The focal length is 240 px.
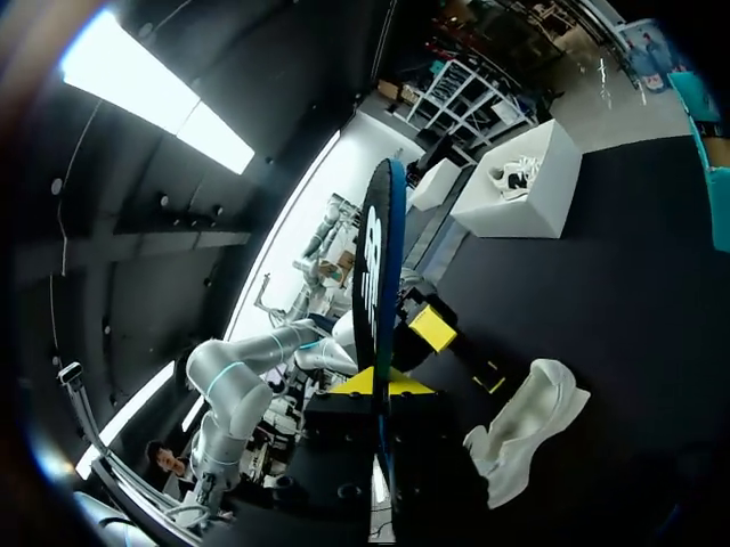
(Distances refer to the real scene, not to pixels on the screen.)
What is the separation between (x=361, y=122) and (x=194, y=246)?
4.11m

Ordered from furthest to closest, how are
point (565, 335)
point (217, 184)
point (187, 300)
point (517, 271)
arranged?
point (187, 300) > point (217, 184) > point (517, 271) > point (565, 335)

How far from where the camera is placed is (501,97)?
7.495 feet

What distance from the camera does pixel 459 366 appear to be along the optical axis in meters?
0.56

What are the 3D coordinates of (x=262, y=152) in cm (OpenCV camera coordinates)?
(-215.5, -232.5, 349.5)

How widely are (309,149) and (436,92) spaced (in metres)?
2.73

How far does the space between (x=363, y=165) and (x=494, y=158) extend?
14.314 ft

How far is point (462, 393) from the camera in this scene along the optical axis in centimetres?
48.7

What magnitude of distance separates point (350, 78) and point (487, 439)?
216.10 inches

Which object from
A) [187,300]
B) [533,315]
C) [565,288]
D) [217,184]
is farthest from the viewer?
[187,300]

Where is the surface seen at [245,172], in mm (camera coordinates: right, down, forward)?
(-2388, -1892, 3400)

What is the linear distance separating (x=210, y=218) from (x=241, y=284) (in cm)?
181.9

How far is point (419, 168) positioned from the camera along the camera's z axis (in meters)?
3.65

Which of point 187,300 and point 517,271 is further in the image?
point 187,300

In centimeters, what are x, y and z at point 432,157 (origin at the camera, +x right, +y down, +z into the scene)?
(74.0, -178.7, 311.0)

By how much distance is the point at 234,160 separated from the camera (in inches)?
67.30

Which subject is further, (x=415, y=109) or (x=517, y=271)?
(x=415, y=109)

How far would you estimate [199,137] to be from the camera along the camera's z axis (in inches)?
42.75

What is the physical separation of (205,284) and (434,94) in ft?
18.57

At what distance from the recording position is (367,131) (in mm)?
4437

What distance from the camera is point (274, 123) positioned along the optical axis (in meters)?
3.19

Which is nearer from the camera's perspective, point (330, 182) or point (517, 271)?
point (517, 271)

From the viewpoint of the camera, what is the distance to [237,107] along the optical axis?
2115mm
